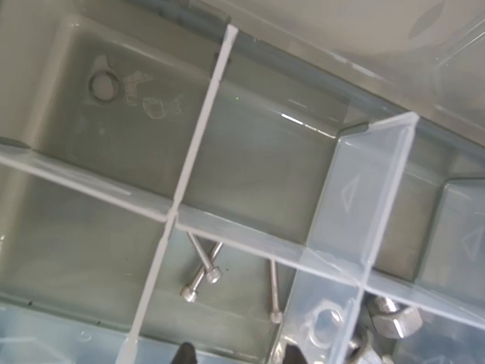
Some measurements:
Input: Seen from the camera, which is farther off, point [56, 356] or point [424, 346]?
Output: point [424, 346]
Input: In this picture, how far from the camera is point [342, 187]?
Output: around 14.5 centimetres
Input: Estimate, in the real 3D scene, the distance from point [424, 346] to point [368, 358].
Output: around 3.6 centimetres
Input: Distance, point [226, 168] to point [342, 187]?
Output: around 5.7 centimetres
